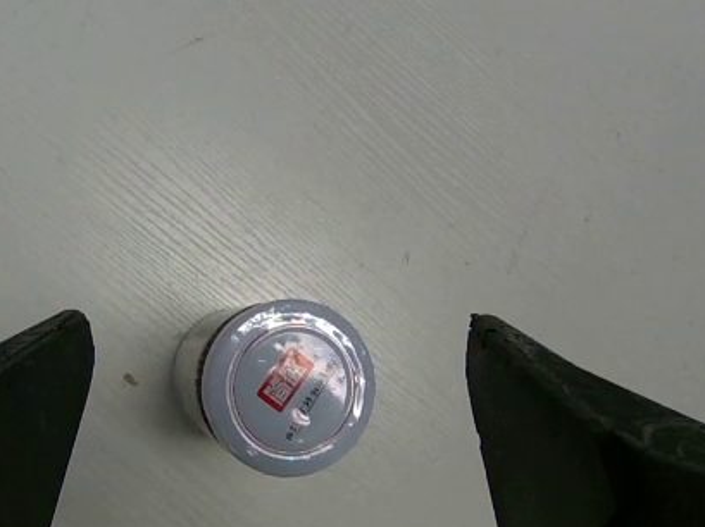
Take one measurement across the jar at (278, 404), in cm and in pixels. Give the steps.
True span ≈ 5.9 cm
Opposite edges: (258, 305), (294, 475)
Span in pixels = √((294 − 258)² + (475 − 305)²) = 174 px
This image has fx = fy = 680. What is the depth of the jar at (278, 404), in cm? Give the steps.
Depth = focal length × true span ÷ span in pixels = 680 × 5.9 ÷ 174 = 23.1 cm
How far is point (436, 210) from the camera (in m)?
0.36
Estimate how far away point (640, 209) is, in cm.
40.7
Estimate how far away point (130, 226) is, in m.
0.32
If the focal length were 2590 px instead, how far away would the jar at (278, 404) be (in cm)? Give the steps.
Depth = focal length × true span ÷ span in pixels = 2590 × 5.9 ÷ 174 = 87.8 cm
